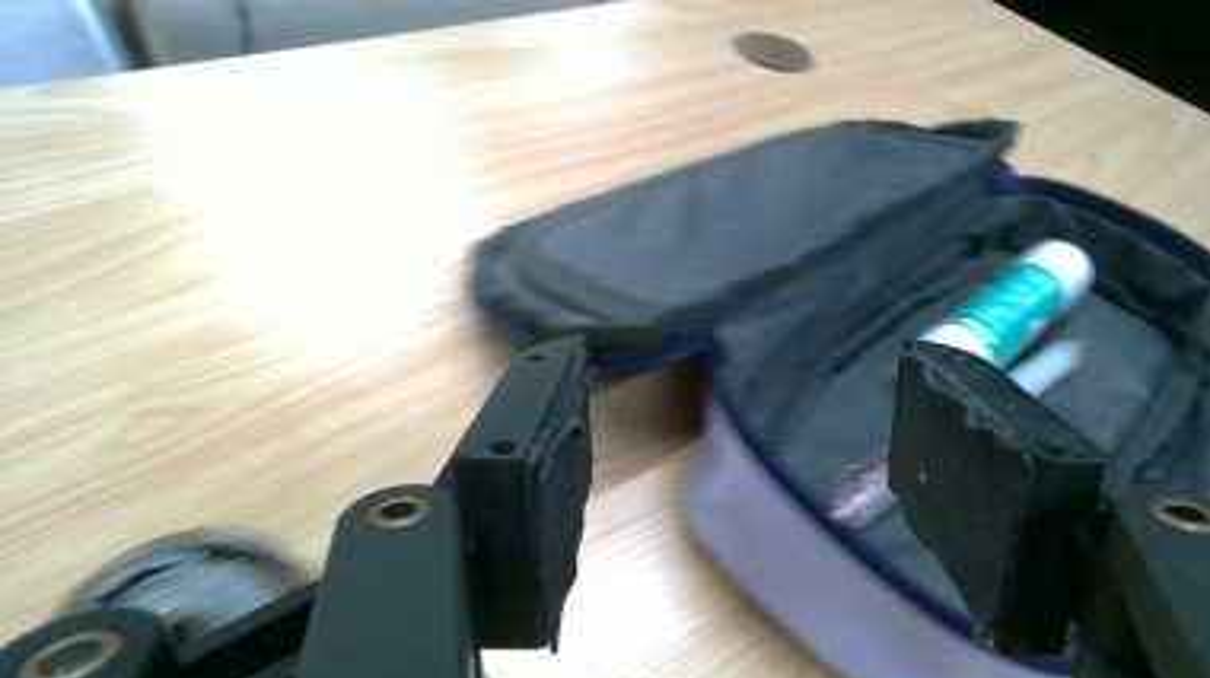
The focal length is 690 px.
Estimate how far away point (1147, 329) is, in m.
0.27
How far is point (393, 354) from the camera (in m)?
0.21
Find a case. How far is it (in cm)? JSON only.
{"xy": [829, 565], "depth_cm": 15.3}
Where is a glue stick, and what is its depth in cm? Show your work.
Location: (1017, 303)
Edges: (991, 281), (1039, 340)
Size in pixels = √((1039 - 991)² + (340 - 281)²) = 76 px
Real size ≈ 2.6 cm
Depth = focal length · real size / size in pixels = 690 · 2.6 / 76 = 23.6 cm
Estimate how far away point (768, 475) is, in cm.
16.0
